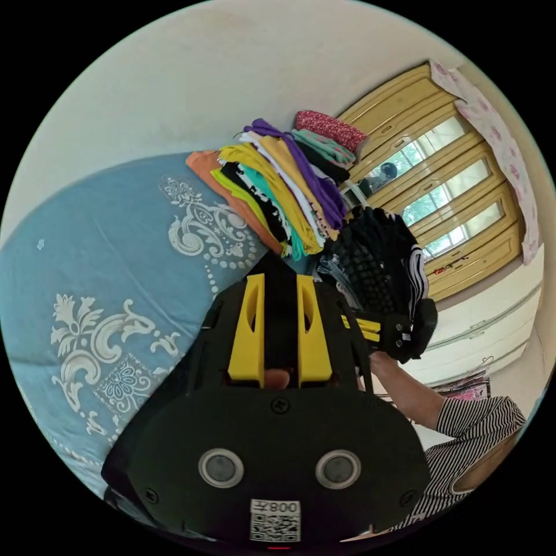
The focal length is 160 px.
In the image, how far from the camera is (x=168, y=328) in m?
0.23

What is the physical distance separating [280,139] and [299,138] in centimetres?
39.3

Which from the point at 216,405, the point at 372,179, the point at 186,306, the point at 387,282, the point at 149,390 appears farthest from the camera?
the point at 372,179

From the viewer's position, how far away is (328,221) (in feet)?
1.23

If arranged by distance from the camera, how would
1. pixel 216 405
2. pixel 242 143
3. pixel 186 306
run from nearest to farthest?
pixel 216 405 → pixel 186 306 → pixel 242 143

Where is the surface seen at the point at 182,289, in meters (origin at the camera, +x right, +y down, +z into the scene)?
(-0.184, 0.013, 0.279)

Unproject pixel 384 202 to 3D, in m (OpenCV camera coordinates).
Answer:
(0.782, -0.591, 0.981)

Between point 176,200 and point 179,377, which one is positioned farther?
point 176,200

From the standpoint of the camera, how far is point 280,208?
38.4 centimetres

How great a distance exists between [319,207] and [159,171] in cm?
45.4

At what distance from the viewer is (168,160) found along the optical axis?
347 millimetres

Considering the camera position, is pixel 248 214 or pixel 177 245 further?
pixel 248 214

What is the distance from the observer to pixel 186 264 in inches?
11.84

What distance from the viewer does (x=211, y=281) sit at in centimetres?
32.4

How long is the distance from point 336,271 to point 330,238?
100mm

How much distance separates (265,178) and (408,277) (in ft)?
1.53

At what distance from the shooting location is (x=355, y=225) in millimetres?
388

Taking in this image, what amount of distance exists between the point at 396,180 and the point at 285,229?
1.09m

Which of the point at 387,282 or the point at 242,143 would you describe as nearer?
the point at 242,143

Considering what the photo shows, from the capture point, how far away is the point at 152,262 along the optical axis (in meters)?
0.25

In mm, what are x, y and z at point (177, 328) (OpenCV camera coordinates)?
(-178, 80, 246)

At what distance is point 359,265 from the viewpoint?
0.40m

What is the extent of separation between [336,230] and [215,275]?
12.68 inches
